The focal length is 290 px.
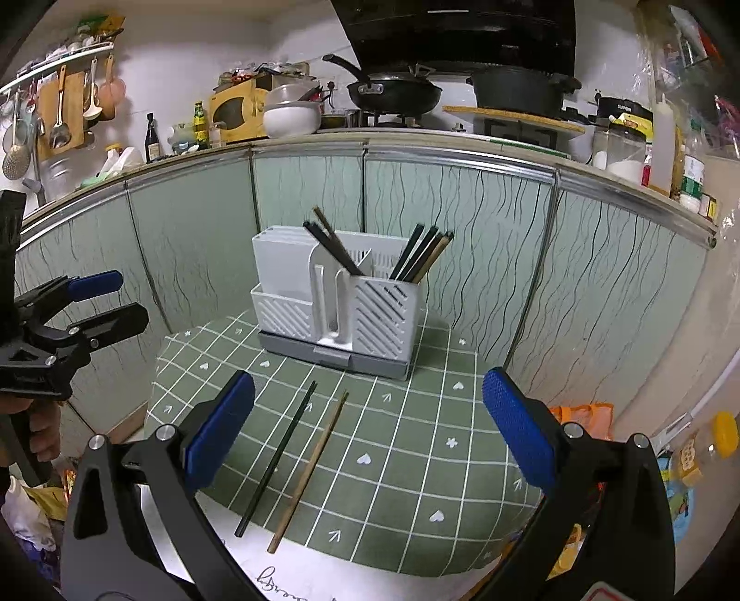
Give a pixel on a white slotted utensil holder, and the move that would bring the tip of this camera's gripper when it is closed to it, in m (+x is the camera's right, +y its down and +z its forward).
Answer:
(336, 301), offset (-0.041, -0.030, 0.233)

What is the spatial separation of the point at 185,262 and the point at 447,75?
47.20 inches

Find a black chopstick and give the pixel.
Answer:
(276, 458)

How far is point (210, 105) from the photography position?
1.019 meters

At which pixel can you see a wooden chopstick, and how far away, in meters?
(309,471), 0.272 meters

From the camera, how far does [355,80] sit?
1.060 meters

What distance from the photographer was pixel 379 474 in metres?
0.275

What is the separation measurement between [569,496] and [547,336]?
2.159 ft

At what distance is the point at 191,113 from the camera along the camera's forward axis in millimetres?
967

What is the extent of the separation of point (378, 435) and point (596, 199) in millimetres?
565

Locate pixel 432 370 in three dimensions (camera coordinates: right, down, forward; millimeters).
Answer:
(100, 113, 416)

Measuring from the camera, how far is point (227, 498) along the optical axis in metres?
0.232

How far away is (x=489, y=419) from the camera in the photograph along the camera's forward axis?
0.331 metres

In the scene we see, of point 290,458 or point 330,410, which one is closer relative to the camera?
point 290,458

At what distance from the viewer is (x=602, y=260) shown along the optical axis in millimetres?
432

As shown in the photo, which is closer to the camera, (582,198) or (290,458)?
(290,458)

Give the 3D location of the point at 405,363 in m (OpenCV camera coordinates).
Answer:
(0.052, 0.092, 0.377)

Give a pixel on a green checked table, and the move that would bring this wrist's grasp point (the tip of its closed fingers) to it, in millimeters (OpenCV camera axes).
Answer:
(406, 444), offset (47, 144, 179)

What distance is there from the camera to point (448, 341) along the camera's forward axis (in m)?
0.470

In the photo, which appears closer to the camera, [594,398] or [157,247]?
[594,398]

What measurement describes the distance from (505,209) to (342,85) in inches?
43.18
